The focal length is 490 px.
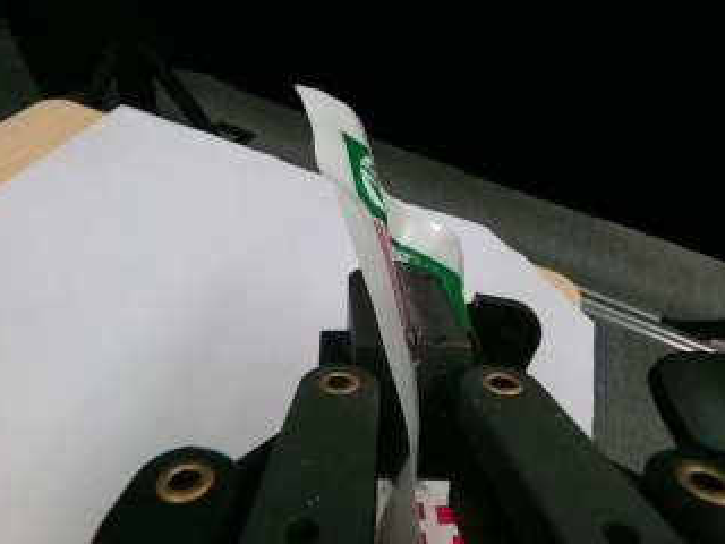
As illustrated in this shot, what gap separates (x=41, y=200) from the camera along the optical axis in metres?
0.398

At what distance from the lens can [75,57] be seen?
1361mm

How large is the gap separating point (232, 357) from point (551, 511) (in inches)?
11.98

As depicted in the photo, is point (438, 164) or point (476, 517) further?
point (438, 164)

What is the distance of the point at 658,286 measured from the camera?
4.928 ft

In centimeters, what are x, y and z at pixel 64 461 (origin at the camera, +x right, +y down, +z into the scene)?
(-16.8, 10.7, 26.9)

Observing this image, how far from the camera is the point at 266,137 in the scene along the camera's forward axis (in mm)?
1662

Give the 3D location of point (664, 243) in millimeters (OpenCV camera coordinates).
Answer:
(1002, -94, 1654)

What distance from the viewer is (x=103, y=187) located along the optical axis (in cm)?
42.2

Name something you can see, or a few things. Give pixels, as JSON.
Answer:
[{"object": "bag", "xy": [390, 245]}]

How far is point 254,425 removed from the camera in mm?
303

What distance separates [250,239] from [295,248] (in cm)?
3.9

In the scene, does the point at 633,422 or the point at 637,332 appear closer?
the point at 633,422

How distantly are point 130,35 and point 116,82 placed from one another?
6.54 inches

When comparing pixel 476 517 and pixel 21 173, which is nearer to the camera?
pixel 476 517

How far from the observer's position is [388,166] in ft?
5.458

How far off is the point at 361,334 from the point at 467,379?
0.85 inches

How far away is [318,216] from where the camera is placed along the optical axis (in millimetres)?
444
